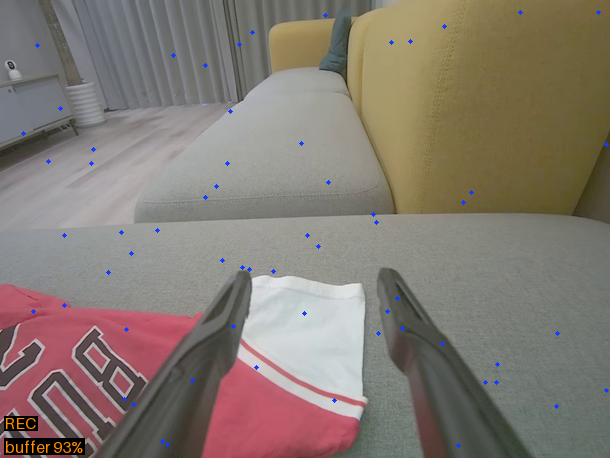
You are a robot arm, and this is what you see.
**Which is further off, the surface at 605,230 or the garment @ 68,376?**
The surface at 605,230.

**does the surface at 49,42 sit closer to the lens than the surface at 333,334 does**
Nope.

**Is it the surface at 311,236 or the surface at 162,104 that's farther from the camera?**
The surface at 162,104.

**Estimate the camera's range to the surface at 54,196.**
163.5 centimetres.

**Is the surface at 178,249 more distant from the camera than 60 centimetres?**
Nope.

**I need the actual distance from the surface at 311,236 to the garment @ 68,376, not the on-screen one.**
28.6 centimetres.

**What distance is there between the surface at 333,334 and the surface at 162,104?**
415.1 centimetres.

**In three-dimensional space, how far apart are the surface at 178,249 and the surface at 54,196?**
168.6 centimetres.

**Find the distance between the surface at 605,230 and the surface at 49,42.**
410.3 centimetres.

